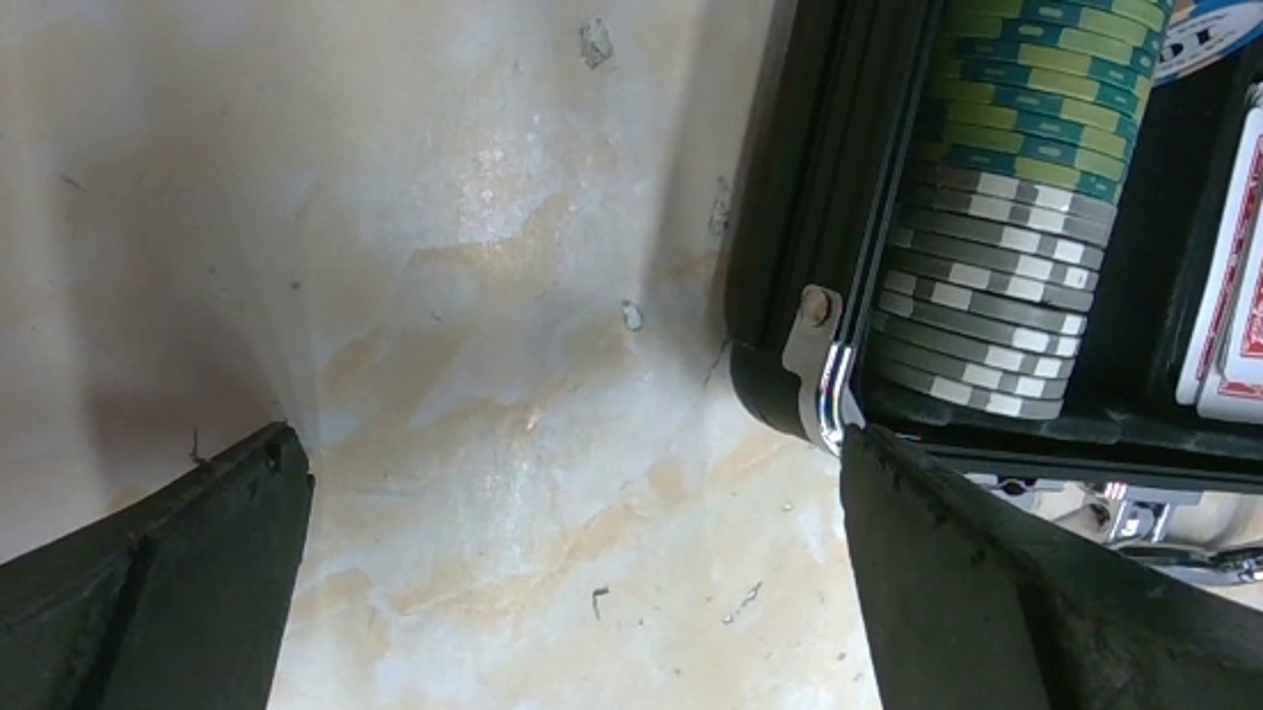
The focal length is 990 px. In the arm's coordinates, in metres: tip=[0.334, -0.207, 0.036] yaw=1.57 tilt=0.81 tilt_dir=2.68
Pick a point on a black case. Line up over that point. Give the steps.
Black case: at (1124, 436)
Where the gripper would land: (514, 415)
Error right in the image ≈ 0.112 m
Error up in the image ≈ -0.008 m
Image right, in the arm's axes = (cos(yaw), sin(yaw)) = (cos(1.57), sin(1.57)) = (0.001, 1.000)
Image up, in the arm's axes = (-sin(yaw), cos(yaw)) = (-1.000, 0.001)
Move = error right * image right + error up * image up = 0.112 * (0.001, 1.000) + (-0.008) * (-1.000, 0.001) = (0.008, 0.112) m
New position = tip + move = (0.334, -0.207) + (0.008, 0.112) = (0.342, -0.095) m
Distance to move = sqrt(0.008^2 + 0.112^2) = 0.112 m
Lined up before the move (within 0.02 m)? 0.112 >= 0.02, so no
